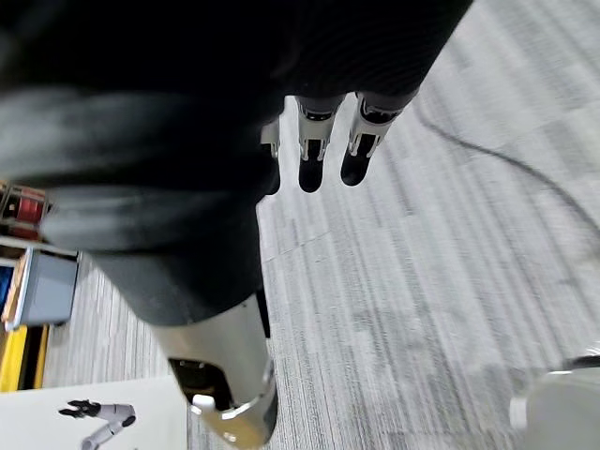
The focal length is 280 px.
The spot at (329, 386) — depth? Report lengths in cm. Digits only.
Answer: 61.8
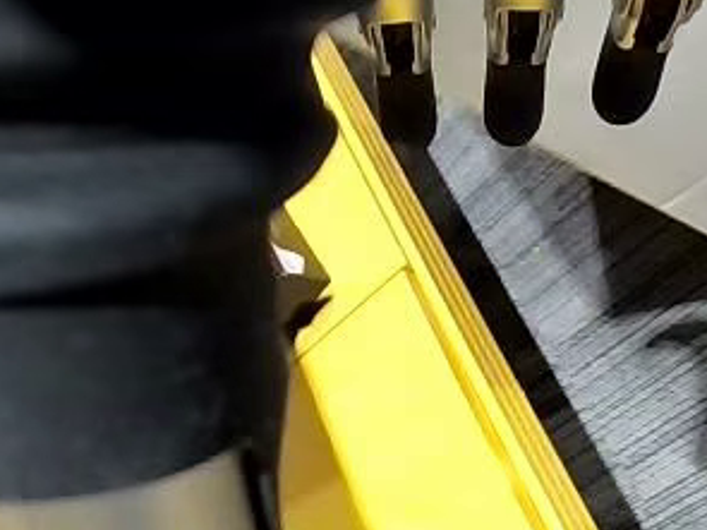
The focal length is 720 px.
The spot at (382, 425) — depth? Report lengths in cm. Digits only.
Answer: 50.5
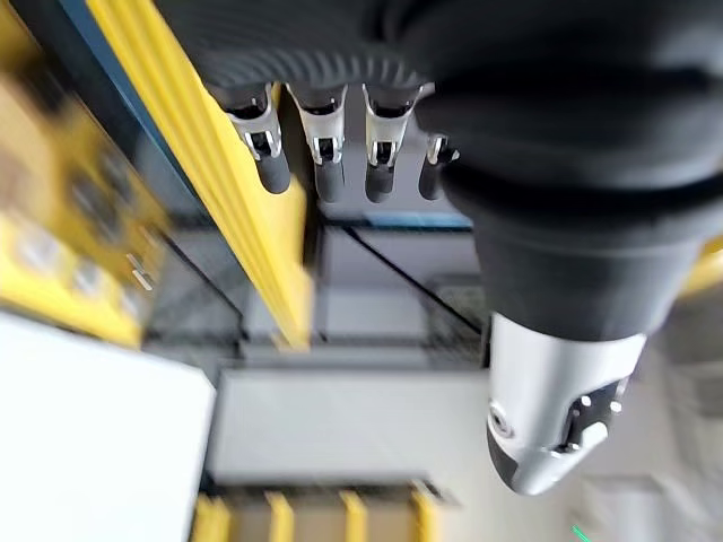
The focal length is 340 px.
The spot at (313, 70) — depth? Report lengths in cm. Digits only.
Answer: 6.5
